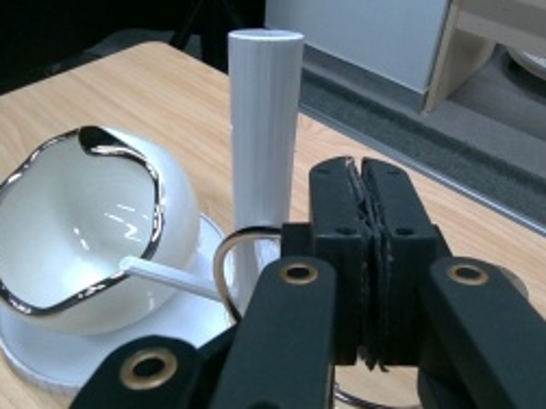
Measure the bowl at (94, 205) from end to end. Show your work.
Real size ≈ 13.4 cm
Opposite edges: (21, 166), (164, 301)
Size in the image = sqrt((164 - 21)^2 + (301 - 166)^2) = 197 px
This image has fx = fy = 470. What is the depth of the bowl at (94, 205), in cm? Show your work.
Distance from the camera = focal length * real size / size in the image = 470 * 13.4 / 197 = 32.0 cm
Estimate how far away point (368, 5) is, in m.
1.60
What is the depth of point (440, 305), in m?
0.07
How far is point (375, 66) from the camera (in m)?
1.72
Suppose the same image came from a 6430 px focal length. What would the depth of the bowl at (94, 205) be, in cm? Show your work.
Distance from the camera = focal length * real size / size in the image = 6430 * 13.4 / 197 = 437.4 cm
